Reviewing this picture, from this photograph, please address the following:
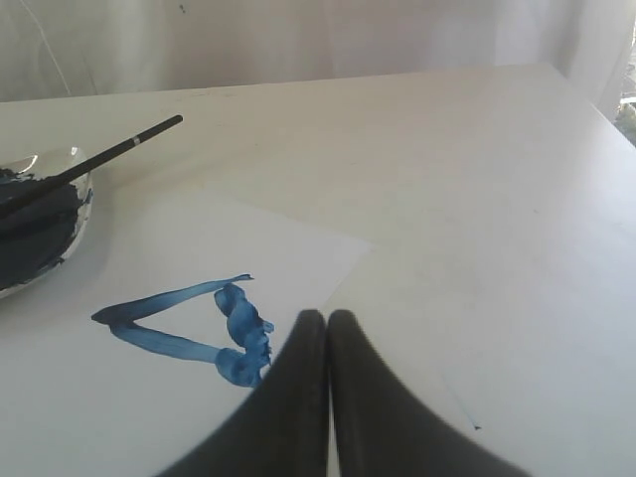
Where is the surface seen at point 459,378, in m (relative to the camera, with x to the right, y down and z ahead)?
(0.084, 0.095, 0.289)

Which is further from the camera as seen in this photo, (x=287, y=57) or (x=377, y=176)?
(x=287, y=57)

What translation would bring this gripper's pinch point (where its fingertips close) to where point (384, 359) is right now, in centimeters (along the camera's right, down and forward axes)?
(4.0, 5.5, 18.5)

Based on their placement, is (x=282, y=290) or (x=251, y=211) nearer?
(x=282, y=290)

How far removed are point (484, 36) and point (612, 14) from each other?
179mm

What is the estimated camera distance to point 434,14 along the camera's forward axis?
73.1 cm

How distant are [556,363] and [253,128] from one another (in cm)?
42.7

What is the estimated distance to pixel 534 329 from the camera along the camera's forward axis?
0.31 meters

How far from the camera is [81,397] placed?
0.30 m

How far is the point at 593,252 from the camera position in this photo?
14.48 inches

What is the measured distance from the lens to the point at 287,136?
22.69 inches

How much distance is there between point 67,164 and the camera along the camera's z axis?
0.53m

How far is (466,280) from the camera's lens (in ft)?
1.16

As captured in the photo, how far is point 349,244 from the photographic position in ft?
1.31

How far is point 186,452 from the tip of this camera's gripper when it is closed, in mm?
188

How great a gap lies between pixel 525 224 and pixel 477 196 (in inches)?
2.08

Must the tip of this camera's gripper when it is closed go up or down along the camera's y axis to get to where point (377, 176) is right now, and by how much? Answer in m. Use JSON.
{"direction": "up", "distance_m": 0.074}

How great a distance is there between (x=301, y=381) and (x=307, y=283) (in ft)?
0.93

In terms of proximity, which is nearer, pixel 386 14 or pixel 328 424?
pixel 328 424

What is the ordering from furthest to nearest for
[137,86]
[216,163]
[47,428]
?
[137,86]
[216,163]
[47,428]

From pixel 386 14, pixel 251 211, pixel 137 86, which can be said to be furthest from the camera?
pixel 137 86

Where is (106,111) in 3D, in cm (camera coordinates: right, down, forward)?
(-29.3, -14.7, 68.9)

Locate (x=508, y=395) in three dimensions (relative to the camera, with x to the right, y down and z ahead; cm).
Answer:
(10.8, 10.0, 27.8)

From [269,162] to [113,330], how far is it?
24.6cm

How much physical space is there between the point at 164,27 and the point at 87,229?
1.482ft

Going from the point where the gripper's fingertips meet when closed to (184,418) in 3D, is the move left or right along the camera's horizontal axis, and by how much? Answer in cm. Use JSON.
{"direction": "left", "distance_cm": 7.8}

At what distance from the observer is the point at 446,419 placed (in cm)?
26.9
